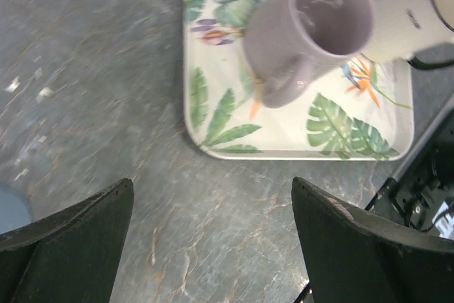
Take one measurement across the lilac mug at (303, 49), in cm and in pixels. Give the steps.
Physical size ≈ 11.4 cm
Edges: (244, 49), (361, 49)
Apparent size = 361 - 244 = 117 px
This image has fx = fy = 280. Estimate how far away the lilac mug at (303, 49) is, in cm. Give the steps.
Depth = focal length × physical size / apparent size = 280 × 11.4 / 117 = 27.3 cm
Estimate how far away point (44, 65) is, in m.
0.249
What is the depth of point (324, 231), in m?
0.102
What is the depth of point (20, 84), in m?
0.241
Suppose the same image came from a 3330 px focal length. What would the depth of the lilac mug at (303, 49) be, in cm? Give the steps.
Depth = focal length × physical size / apparent size = 3330 × 11.4 / 117 = 324.5 cm
